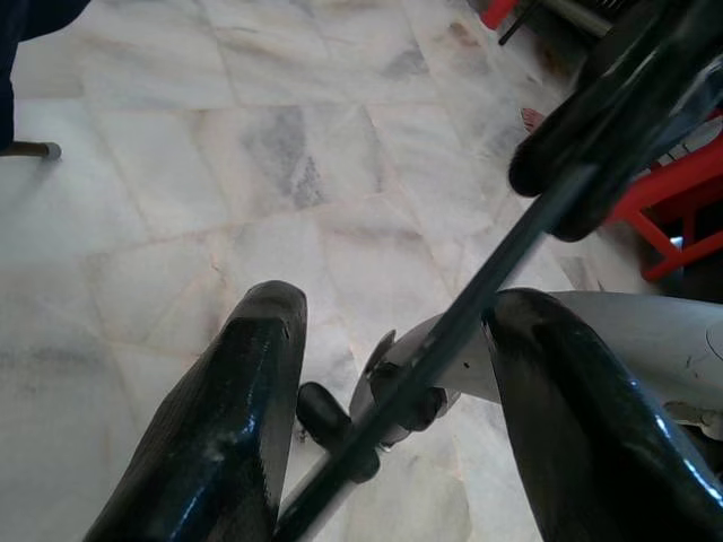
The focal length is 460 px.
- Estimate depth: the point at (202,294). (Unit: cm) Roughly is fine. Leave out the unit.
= 77
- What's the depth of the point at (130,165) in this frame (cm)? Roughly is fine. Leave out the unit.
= 80
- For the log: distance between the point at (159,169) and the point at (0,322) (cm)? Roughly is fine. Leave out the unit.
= 34
